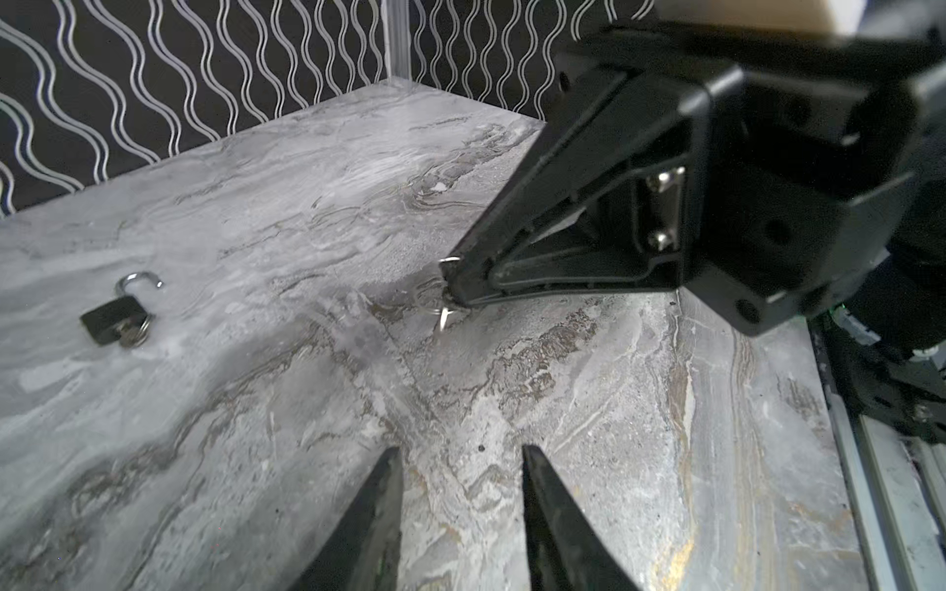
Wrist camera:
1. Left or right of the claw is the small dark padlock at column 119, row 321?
left
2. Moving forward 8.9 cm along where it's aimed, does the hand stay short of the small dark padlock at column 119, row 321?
yes
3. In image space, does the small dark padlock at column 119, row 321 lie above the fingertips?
yes
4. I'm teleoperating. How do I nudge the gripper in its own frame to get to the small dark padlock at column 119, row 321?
24.8 cm left / 4.8 cm down / 14.3 cm forward
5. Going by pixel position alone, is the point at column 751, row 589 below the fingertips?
yes
